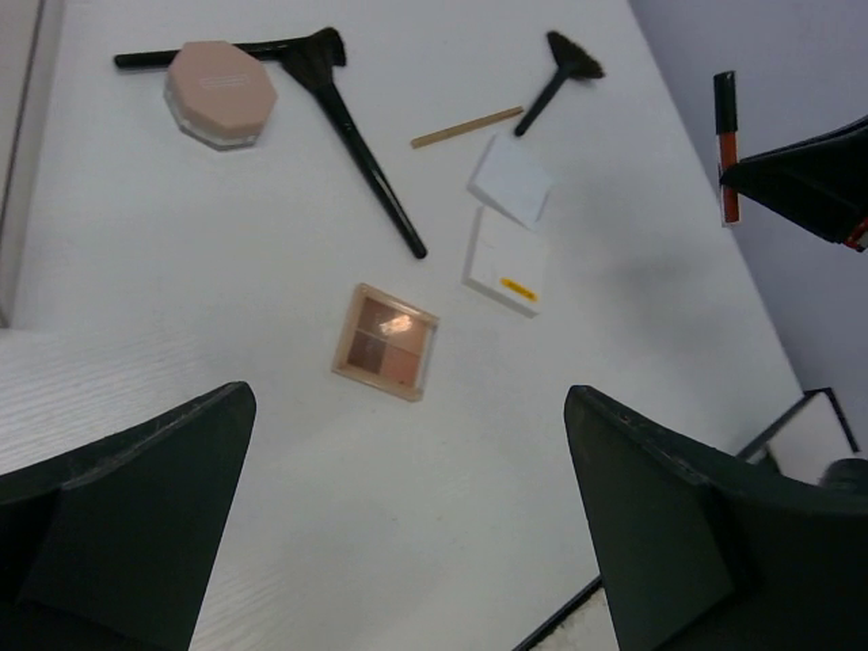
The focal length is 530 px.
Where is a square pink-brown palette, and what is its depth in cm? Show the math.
Location: (385, 339)
Edges: (343, 325), (426, 357)
Size in the image = √((426 − 343)² + (357 − 325)²) = 89 px
Physical size ≈ 6.6 cm
Distance from the camera = focal length × physical size / size in the image = 530 × 6.6 / 89 = 39.3 cm
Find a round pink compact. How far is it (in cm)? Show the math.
Location: (220, 92)
Edges: (194, 137), (242, 50)
Size in the image = √((242 − 194)² + (137 − 50)²) = 99 px
Physical size ≈ 6.8 cm
Distance from the camera = focal length × physical size / size in the image = 530 × 6.8 / 99 = 36.4 cm
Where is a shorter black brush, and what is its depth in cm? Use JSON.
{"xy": [559, 75], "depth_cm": 57.1}
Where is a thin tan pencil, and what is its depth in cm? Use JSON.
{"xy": [465, 126], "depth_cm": 48.5}
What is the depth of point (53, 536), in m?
0.07
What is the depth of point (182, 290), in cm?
32.0
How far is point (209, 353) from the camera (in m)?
0.32
